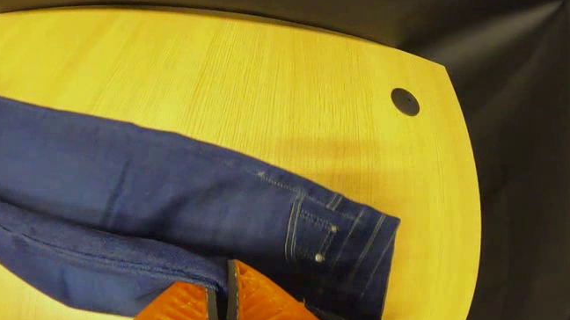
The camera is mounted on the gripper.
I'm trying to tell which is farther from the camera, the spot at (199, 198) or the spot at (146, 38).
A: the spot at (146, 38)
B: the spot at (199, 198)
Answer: A
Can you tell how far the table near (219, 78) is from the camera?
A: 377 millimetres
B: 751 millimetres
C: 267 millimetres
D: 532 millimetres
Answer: A
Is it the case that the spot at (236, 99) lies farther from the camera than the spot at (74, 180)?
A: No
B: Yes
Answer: B
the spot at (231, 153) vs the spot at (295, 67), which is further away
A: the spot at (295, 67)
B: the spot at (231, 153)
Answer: A
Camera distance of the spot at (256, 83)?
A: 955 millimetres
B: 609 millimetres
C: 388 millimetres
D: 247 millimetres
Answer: C
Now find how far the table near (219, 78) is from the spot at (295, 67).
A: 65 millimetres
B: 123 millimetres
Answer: B
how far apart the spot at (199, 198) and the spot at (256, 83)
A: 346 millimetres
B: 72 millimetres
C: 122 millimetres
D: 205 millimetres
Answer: D
